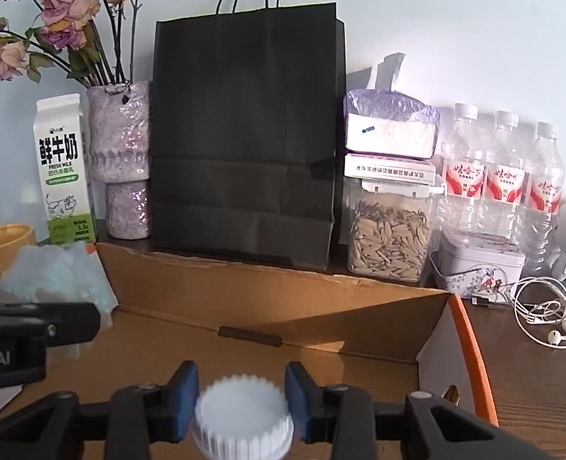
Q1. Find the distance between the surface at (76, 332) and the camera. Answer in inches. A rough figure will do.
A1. About 5 inches from the camera.

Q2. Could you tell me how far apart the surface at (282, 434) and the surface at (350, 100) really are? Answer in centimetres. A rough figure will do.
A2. About 35 centimetres, straight-line.

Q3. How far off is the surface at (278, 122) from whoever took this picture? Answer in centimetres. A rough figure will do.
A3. That's 45 centimetres.

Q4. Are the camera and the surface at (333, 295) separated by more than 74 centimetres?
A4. nope

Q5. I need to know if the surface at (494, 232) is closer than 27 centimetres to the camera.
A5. nope

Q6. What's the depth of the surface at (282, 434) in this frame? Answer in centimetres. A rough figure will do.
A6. Estimated at 11 centimetres.

